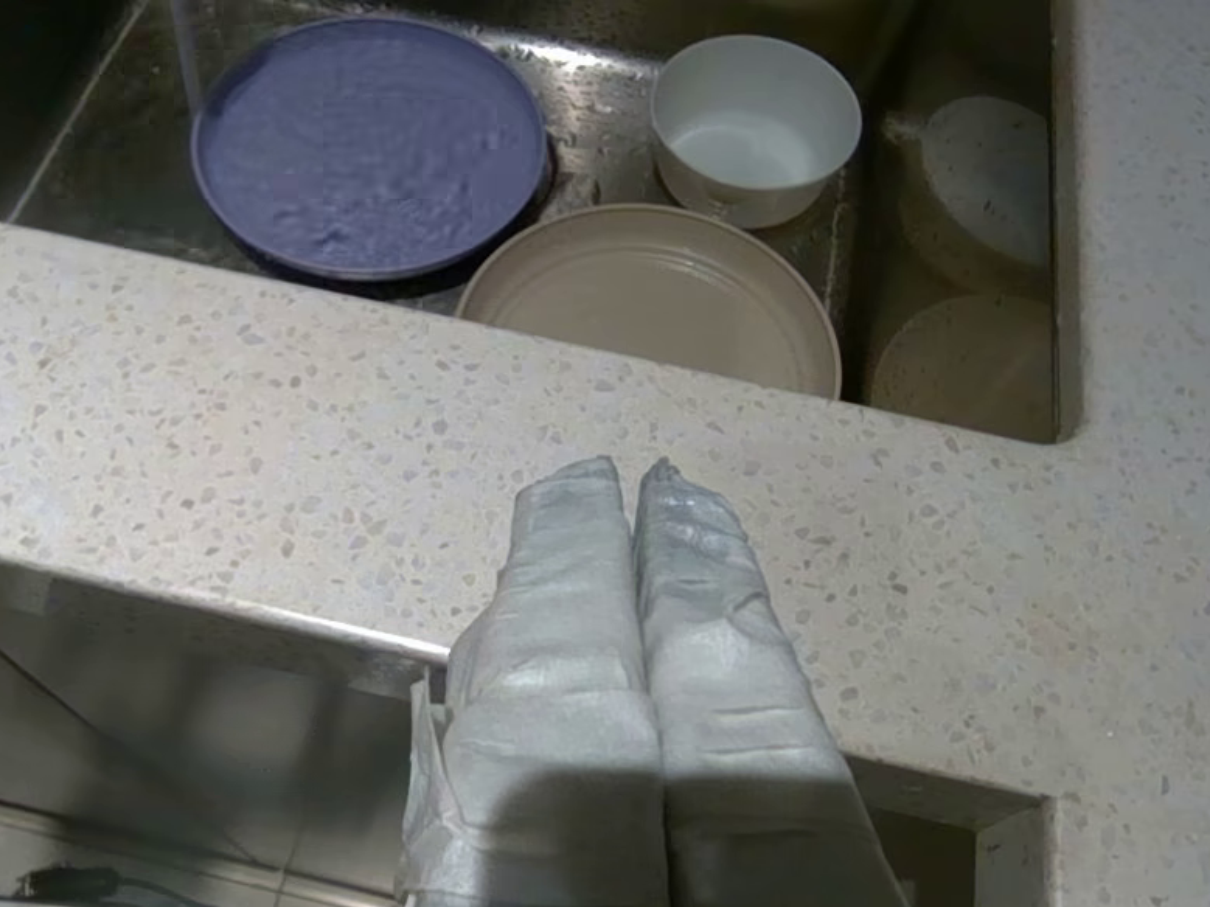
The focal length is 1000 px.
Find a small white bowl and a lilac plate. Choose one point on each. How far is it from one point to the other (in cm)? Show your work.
Small white bowl: at (752, 98), depth ≈ 59.8 cm
Lilac plate: at (367, 134), depth ≈ 57.5 cm
Offset in the image plane ≈ 23.0 cm
Depth offset = 59.8 - 57.5 = 2.3 cm
Straight-line distance = sqrt(offset in the image plane^2 + depth offset^2) = sqrt(23.0^2 + 2.3^2) = 23.1 cm
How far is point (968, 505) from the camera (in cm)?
25.4
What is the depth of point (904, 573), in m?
0.245
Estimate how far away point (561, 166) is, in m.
0.594
